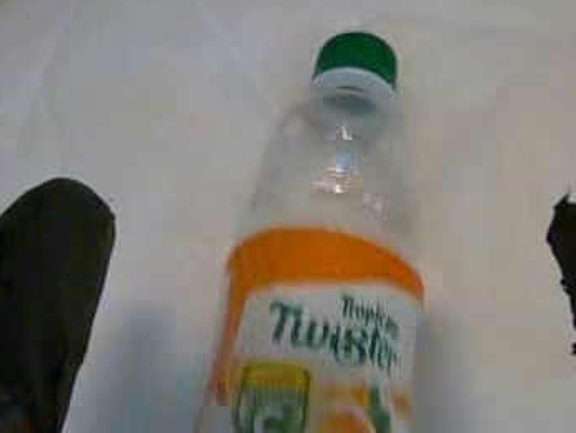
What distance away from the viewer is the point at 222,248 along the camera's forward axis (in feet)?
0.758

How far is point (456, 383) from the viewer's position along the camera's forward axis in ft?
0.715

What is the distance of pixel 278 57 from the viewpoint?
0.262 metres

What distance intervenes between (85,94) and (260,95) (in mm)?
66

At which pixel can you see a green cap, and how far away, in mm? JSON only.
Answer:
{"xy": [355, 55], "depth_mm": 242}

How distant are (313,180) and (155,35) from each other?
0.349ft

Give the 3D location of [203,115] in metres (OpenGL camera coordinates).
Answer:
(-0.032, 0.037, -0.251)

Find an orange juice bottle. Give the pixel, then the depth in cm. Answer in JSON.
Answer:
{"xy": [318, 408], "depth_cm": 16.3}

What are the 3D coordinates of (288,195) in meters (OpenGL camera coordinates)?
(0.000, 0.006, -0.201)

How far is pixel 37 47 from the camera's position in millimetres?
263

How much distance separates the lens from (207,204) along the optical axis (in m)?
0.237

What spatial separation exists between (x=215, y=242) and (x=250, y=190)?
2.2 centimetres

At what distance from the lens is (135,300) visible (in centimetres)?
22.4

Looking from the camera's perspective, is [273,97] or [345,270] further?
[273,97]

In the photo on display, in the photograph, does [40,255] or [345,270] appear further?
[345,270]

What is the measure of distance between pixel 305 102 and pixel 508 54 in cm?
9.4

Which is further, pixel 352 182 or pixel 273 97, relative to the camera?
pixel 273 97

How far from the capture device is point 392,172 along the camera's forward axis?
21.6cm

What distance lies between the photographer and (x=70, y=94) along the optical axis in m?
0.253
